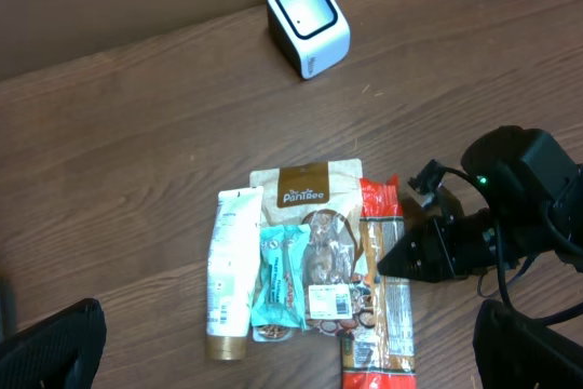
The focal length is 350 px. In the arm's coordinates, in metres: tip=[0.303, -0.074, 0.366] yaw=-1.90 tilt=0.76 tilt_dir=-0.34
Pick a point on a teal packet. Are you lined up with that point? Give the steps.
Teal packet: at (279, 304)
Spot straight below the gripper: (278, 309)
Error right in the image ~ 0.001 m
Error up in the image ~ 0.007 m
Image right, in the arm's axes = (cos(yaw), sin(yaw)) = (cos(-1.90), sin(-1.90)) = (-0.323, -0.946)
Image up, in the arm's axes = (-sin(yaw), cos(yaw)) = (0.946, -0.323)
Move = error right * image right + error up * image up = 0.001 * (-0.323, -0.946) + 0.007 * (0.946, -0.323) = (0.006, -0.003) m
Goal = tip + move = (0.303, -0.074) + (0.006, -0.003) = (0.309, -0.077) m
Length of the move = sqrt(0.006**2 + (-0.003)**2) = 0.007 m
Lined up (within 0.02 m)? 0.007 < 0.02, so yes
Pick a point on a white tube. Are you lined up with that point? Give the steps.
White tube: at (233, 253)
Spot straight below the gripper: (278, 309)
Error right in the image ~ -0.057 m
Error up in the image ~ 0.068 m
Image right, in the arm's axes = (cos(yaw), sin(yaw)) = (cos(-1.90), sin(-1.90)) = (-0.323, -0.946)
Image up, in the arm's axes = (-sin(yaw), cos(yaw)) = (0.946, -0.323)
Move = error right * image right + error up * image up = -0.057 * (-0.323, -0.946) + 0.068 * (0.946, -0.323) = (0.083, 0.032) m
Goal = tip + move = (0.303, -0.074) + (0.083, 0.032) = (0.386, -0.042) m
Length of the move = sqrt(0.083**2 + 0.032**2) = 0.089 m
Lined up (within 0.02 m)? 0.089 >= 0.02, so no
